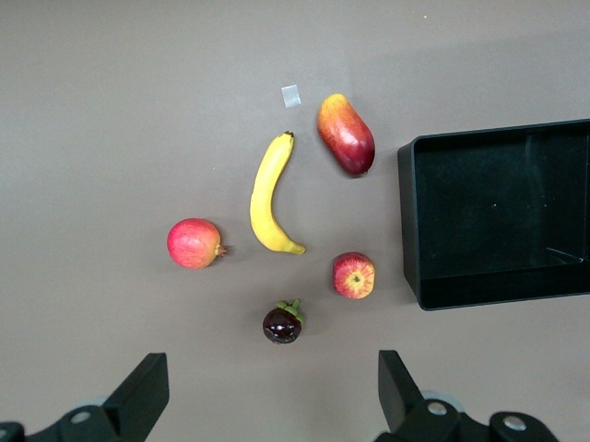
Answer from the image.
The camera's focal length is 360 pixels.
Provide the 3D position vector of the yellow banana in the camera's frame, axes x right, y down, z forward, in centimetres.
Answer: (-4.5, -4.8, 53.1)
